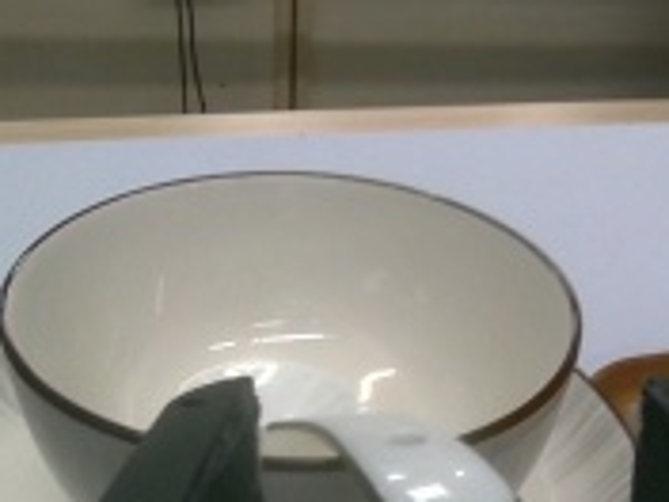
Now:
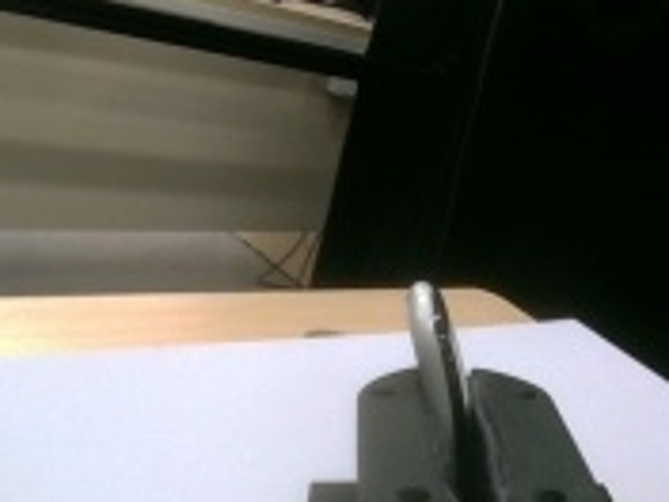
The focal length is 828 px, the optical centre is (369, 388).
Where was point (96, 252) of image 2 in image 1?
hidden
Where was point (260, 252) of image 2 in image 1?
hidden
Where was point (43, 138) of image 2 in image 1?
[444, 38]
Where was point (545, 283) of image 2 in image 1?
out of view
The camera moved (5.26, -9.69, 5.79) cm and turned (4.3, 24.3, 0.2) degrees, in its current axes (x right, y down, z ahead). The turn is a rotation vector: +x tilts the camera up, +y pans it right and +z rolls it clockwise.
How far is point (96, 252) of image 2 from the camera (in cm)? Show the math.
Same point in image 1: hidden, so can't triangulate
Depth ~ 168.5 cm
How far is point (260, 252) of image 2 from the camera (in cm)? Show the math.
Same point in image 1: hidden, so can't triangulate
Depth ~ 198.7 cm
